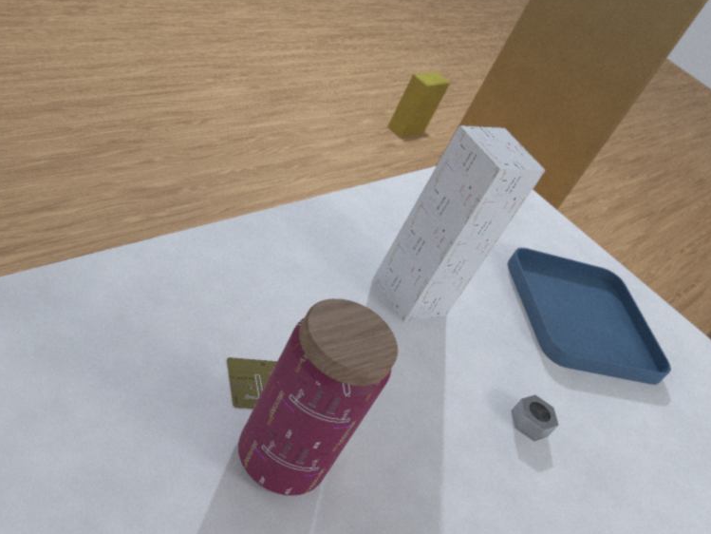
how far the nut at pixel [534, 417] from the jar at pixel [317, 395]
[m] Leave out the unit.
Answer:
0.313
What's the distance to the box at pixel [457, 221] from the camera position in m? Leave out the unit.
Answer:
0.720
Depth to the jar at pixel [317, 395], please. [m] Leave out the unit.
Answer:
0.504
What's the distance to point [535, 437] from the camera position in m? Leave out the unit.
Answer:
0.736
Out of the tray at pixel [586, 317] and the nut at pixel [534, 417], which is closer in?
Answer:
nut
